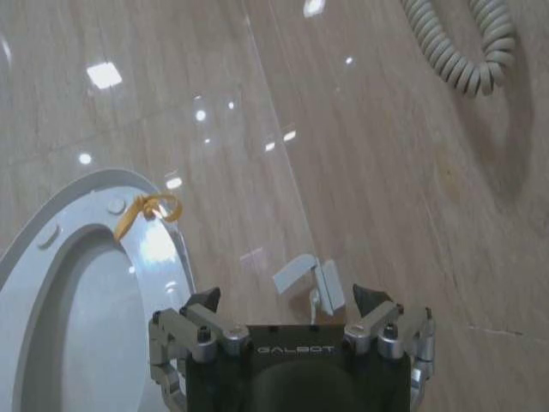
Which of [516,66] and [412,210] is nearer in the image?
[516,66]

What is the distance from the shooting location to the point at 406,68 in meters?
0.32

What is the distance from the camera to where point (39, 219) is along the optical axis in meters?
0.56

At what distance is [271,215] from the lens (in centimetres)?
85.6

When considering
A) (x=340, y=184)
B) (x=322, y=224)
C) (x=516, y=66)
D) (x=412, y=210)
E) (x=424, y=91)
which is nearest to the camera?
(x=516, y=66)

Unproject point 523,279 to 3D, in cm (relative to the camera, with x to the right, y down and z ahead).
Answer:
(21.0, 4.3, 23.5)

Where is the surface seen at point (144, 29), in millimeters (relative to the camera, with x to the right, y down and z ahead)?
(-457, -468, 929)

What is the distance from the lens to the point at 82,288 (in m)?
0.54

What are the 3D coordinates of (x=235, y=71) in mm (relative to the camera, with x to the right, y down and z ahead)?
(-147, -360, 939)

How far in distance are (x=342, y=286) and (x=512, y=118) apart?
0.50 meters

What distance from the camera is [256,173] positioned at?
0.88 metres

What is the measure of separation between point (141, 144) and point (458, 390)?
90.3cm

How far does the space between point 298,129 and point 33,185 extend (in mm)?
795

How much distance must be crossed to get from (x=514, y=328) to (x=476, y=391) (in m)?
0.10

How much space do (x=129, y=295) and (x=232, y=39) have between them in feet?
2.39

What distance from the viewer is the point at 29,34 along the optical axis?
886mm

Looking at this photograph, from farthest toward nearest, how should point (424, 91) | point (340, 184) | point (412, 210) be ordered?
point (340, 184), point (412, 210), point (424, 91)

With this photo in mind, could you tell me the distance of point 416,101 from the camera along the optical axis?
1.024 feet

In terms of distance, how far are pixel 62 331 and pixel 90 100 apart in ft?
1.96

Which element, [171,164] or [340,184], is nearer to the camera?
[340,184]

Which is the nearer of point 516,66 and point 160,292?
point 516,66

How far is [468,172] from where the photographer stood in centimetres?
26.5

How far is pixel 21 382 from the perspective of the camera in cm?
44.4
